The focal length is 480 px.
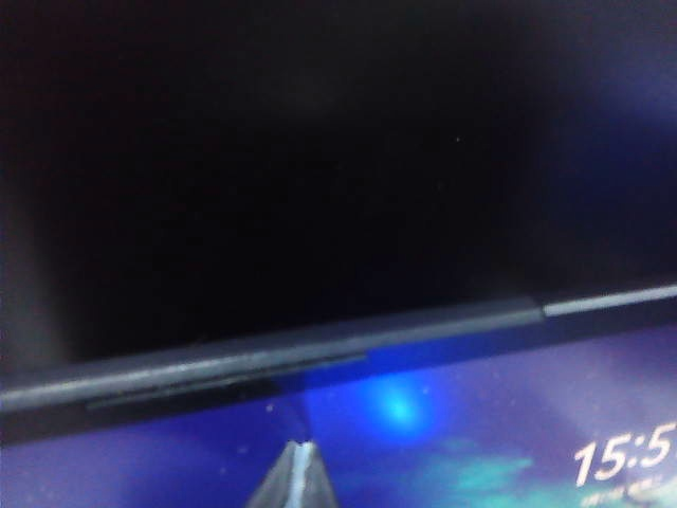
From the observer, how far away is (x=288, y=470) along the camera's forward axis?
0.085 metres
